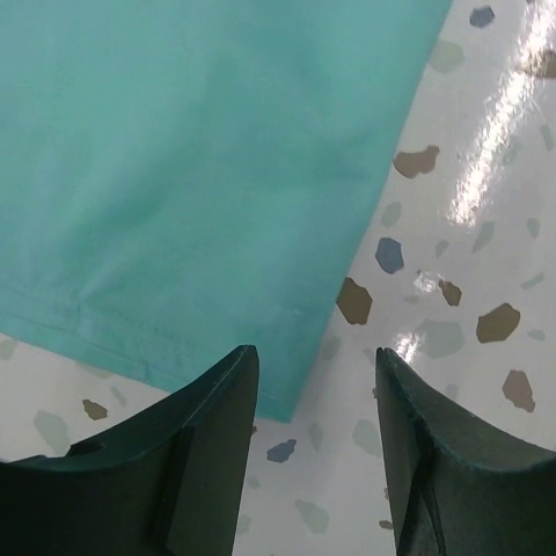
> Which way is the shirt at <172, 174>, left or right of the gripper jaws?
left
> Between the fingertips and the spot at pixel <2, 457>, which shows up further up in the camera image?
the fingertips
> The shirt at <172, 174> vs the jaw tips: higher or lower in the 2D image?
higher
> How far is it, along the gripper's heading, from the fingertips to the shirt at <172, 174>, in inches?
3.2
